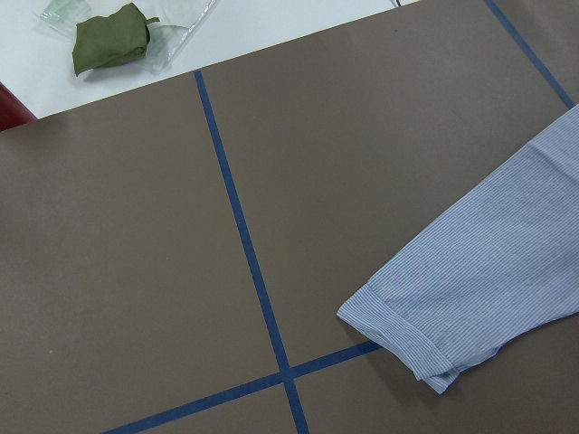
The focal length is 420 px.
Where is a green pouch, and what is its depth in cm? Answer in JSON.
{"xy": [109, 37], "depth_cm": 68.3}
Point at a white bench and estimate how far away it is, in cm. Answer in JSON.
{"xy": [54, 81], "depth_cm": 69.9}
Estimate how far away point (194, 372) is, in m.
0.400
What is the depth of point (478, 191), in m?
0.449
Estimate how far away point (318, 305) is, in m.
0.417
